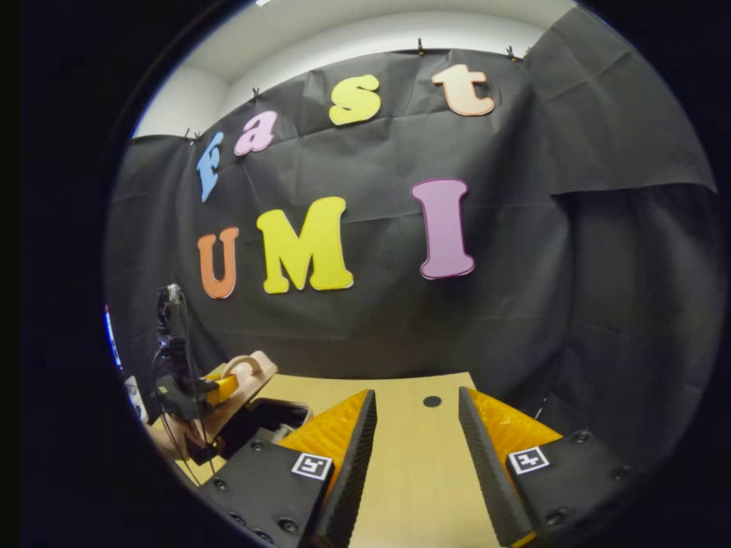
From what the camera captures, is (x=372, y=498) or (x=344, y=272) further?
(x=344, y=272)

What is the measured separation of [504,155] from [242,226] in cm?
97.6

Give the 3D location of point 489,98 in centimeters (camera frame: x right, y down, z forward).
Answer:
(39.6, -73.1, 69.6)

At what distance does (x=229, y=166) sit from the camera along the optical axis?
3.198 feet

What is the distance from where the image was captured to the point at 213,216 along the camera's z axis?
40.18 inches

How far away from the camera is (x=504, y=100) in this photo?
0.673m

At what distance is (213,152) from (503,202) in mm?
1253

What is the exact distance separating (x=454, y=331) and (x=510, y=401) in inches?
17.97

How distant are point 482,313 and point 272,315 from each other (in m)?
0.750

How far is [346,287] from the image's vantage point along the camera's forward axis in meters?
0.872

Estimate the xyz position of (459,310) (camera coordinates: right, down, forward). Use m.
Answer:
(0.299, 0.129, 0.812)

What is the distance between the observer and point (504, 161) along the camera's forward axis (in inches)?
28.40

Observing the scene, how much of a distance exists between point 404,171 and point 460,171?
6.88 inches

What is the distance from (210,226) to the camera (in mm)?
1030

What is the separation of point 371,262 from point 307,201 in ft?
1.055

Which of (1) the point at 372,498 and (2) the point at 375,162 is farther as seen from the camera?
(2) the point at 375,162

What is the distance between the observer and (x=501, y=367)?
0.806 metres

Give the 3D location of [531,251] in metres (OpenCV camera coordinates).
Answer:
(0.525, -0.095, 0.747)

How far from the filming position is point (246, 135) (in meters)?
0.912

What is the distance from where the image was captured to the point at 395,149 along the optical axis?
782mm
